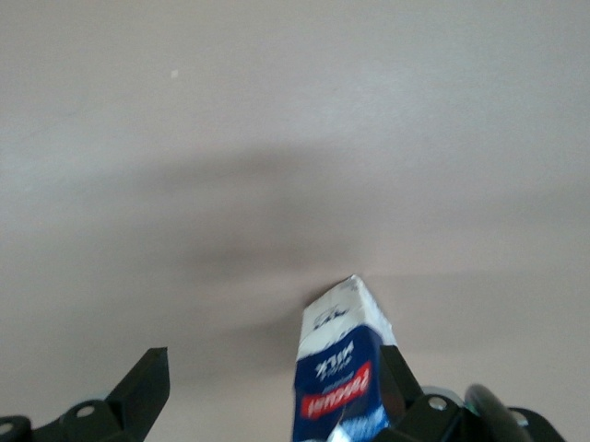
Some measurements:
distance from camera to point [424, 314]?
40.2 cm

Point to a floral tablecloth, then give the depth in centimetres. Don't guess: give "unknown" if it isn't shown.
unknown

Where in the image do you see the milk, and how far from the camera (in centimetres)? Don't guess: give "unknown" if it isn't shown.
[339, 382], 24.3 cm

